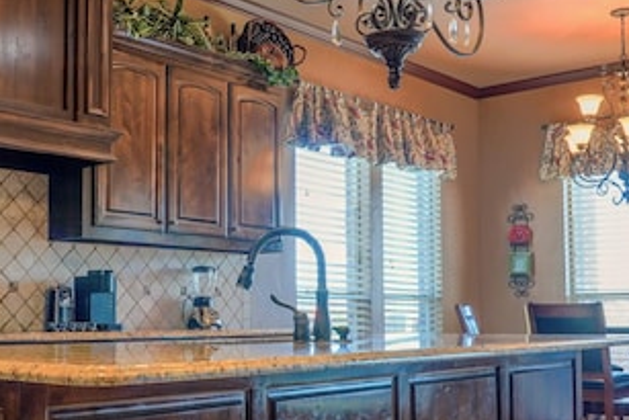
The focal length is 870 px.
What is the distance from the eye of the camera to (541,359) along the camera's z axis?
3187 millimetres

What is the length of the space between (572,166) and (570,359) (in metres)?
3.95

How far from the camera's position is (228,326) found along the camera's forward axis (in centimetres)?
530

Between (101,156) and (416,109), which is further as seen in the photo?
(416,109)

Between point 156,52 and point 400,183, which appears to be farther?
point 400,183

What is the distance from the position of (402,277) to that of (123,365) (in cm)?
542

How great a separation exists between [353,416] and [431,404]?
385mm

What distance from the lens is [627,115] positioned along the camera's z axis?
610cm

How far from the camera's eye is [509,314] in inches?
299

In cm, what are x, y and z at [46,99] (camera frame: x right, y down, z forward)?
(-121, -50, 383)

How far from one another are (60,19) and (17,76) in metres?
0.37

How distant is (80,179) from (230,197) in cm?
100

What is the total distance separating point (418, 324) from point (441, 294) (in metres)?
0.36

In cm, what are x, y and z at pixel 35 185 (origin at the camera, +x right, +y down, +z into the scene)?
(-145, -13, 439)

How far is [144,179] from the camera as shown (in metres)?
4.50

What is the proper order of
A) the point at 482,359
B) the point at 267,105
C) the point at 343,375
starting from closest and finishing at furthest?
the point at 343,375
the point at 482,359
the point at 267,105

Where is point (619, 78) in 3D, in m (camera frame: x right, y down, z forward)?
(1.91, -0.82, 5.74)

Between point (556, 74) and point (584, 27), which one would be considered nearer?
point (584, 27)

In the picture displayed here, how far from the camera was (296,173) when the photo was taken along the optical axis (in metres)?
6.00

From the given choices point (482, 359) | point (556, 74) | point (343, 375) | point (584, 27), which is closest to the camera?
point (343, 375)

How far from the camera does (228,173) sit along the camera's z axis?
497cm

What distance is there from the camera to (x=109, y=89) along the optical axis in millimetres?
4077

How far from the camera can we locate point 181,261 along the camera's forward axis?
16.8 ft
